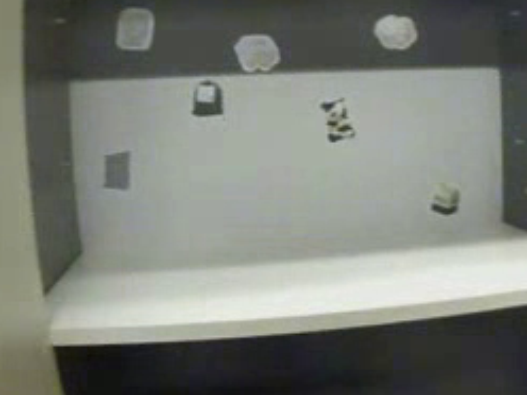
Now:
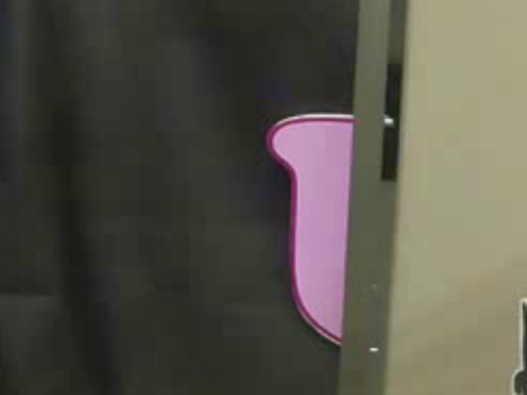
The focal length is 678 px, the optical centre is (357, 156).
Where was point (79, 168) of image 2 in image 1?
out of view
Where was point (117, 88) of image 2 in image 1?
out of view
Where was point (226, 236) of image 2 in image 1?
out of view
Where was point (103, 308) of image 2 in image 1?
out of view
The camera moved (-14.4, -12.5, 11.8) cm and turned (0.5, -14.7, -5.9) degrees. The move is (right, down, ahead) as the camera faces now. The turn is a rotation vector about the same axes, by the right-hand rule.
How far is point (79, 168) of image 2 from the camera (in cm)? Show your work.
In image 1: out of view, so can't triangulate
Depth: about 66.1 cm
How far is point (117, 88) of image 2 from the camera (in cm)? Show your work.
In image 1: out of view, so can't triangulate
Depth: about 65.9 cm
